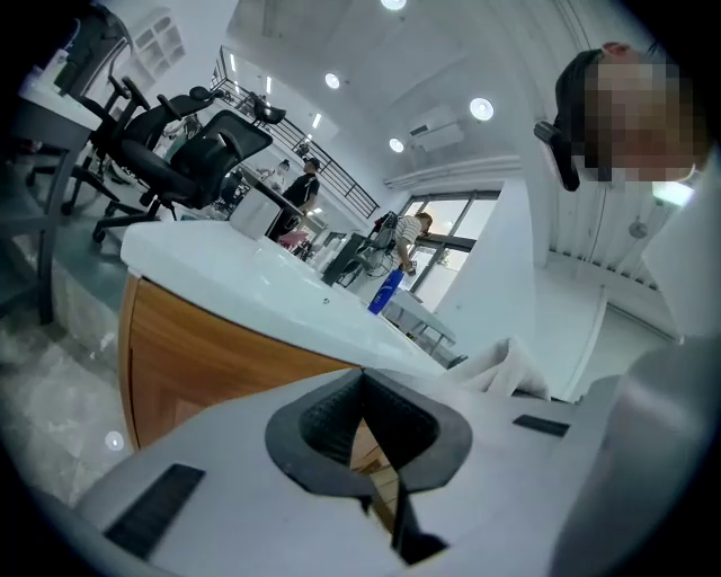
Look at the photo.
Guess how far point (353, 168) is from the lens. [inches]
About 215.4 inches
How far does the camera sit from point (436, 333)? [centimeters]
About 229.3 centimeters
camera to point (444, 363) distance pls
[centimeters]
About 229.9 centimeters
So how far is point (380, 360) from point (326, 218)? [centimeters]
About 642.3 centimeters
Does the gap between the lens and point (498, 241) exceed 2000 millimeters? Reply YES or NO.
YES
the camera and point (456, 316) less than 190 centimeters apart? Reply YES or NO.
NO
